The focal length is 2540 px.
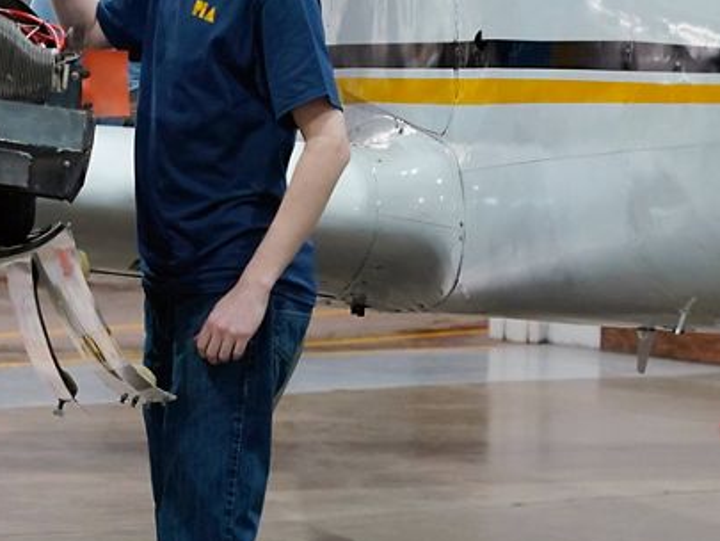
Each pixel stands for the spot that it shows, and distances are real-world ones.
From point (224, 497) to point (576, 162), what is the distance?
1242 mm

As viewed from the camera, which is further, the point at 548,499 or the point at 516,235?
the point at 548,499

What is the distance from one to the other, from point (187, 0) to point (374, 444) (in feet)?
20.6

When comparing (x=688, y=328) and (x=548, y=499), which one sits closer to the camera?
(x=688, y=328)

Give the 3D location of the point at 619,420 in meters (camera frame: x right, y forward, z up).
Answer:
(1.21, 11.99, -0.70)

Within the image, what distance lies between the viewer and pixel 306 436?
1123cm

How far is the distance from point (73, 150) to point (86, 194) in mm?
1005

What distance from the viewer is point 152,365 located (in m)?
5.01

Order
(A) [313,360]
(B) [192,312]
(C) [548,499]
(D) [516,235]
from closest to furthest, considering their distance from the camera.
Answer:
(B) [192,312], (D) [516,235], (C) [548,499], (A) [313,360]

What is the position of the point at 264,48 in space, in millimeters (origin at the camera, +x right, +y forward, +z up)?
(-183, 4837, 423)

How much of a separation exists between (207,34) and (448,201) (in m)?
1.28

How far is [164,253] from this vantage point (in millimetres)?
4937

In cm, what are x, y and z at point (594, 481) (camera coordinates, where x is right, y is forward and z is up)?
(93, 1021, -84)

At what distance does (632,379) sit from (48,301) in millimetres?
8467

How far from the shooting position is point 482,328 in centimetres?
1554

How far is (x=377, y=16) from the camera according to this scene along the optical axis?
654 centimetres

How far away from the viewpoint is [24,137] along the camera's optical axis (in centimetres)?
501

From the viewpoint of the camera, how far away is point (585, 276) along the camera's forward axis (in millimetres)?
5669

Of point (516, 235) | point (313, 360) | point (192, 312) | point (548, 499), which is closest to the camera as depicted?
point (192, 312)

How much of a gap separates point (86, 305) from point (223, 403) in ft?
1.56

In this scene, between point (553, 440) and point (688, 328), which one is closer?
point (688, 328)

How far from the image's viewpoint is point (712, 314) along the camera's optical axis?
5.52 m

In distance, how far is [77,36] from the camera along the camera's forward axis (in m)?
5.45
